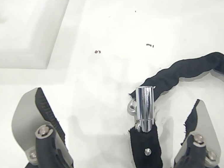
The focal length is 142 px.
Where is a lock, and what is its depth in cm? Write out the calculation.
Pixel: (145, 108)
Edges: (140, 86), (141, 131)
Size in the image = √((141 − 140)² + (131 − 86)²) = 45 px
Physical size ≈ 4.5 cm
Distance from the camera = focal length × physical size ÷ size in the image = 142 × 4.5 ÷ 45 = 14.2 cm
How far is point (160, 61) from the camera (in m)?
0.20
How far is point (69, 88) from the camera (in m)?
0.19
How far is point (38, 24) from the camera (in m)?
0.19
